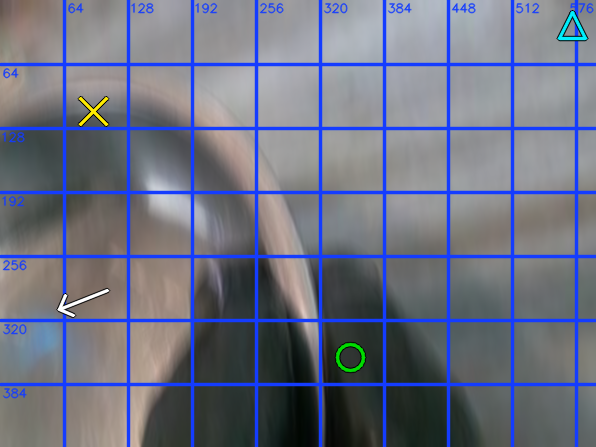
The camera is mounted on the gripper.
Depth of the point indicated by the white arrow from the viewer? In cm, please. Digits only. 15
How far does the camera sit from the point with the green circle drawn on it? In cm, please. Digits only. 7
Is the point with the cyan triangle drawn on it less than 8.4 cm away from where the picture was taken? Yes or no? No
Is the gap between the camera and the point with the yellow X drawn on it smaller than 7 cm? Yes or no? No
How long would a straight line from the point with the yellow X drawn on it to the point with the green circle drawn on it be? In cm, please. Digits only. 9
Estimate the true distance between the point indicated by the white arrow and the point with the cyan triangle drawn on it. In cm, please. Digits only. 15
